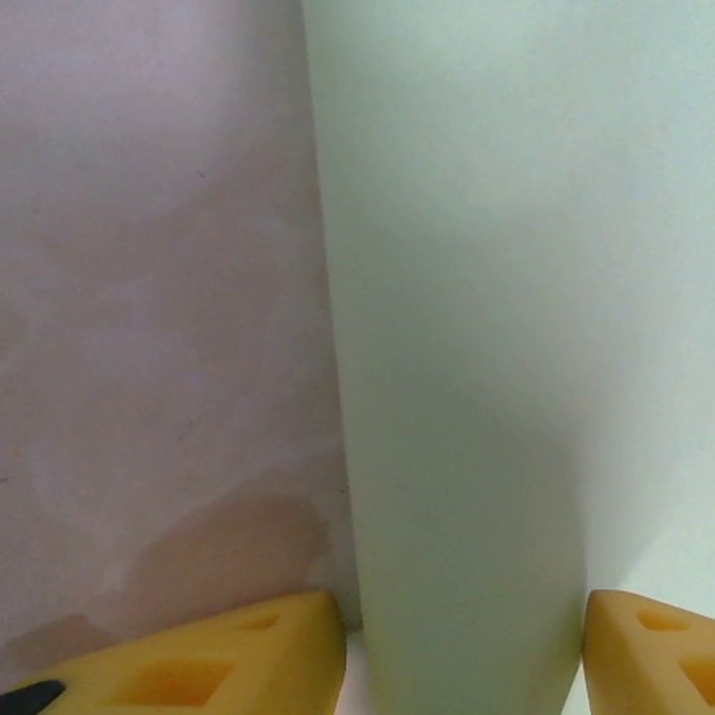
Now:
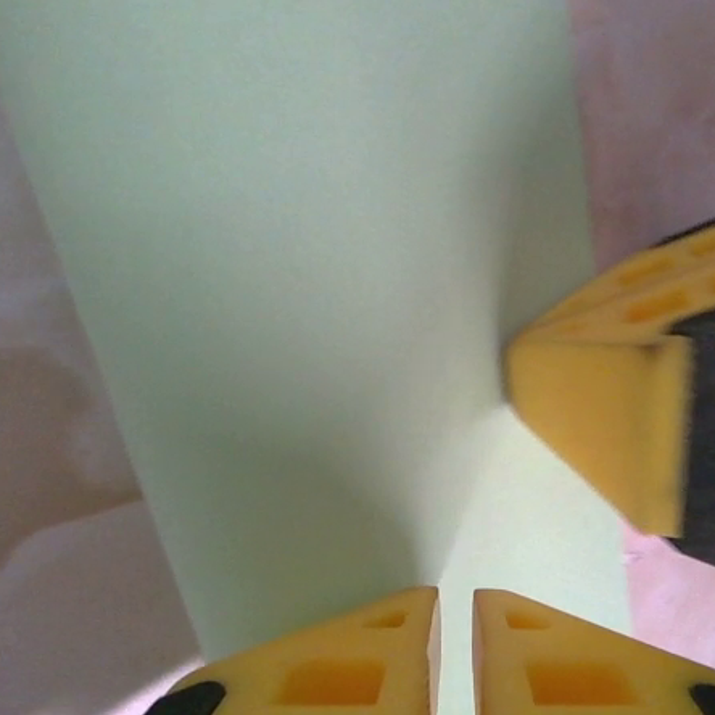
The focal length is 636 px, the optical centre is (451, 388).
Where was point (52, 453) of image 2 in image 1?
[295, 585]
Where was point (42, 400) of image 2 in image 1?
[299, 539]
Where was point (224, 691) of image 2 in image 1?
on the gripper
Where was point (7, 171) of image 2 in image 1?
[320, 348]
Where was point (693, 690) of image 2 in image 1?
on the gripper
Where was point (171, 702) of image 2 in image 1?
on the gripper
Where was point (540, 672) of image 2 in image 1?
on the gripper
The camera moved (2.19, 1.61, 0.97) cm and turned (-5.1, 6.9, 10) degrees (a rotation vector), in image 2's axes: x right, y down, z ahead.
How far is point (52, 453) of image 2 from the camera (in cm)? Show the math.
Same point in image 1: (295, 585)
Lens distortion: small
With the camera's turn undone = (295, 585) rotated by (5.1, -6.9, -10) degrees = (249, 561)
Parallax in x = 249 - 52 = 197 px
Pixels from centre = 249 - 451 = -202 px
Depth = (focal length * move right - pixels from centre * move ahead) / parallax = (636 * 2.19 - (-202) * 0.97) / 197 = (1392.84 - (-195.94)) / 197 = 1588.78 / 197 = 8.1 cm
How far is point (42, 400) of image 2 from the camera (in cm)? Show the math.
Same point in image 1: (299, 539)
Lens distortion: small
With the camera's turn undone = (299, 539) rotated by (5.1, -6.9, -10) degrees = (244, 516)
Parallax in x = 244 - 42 = 202 px
Pixels from centre = 244 - 451 = -207 px
Depth = (focal length * move right - pixels from centre * move ahead) / parallax = (636 * 2.19 - (-207) * 0.97) / 202 = (1392.84 - (-200.79)) / 202 = 1593.63 / 202 = 7.9 cm
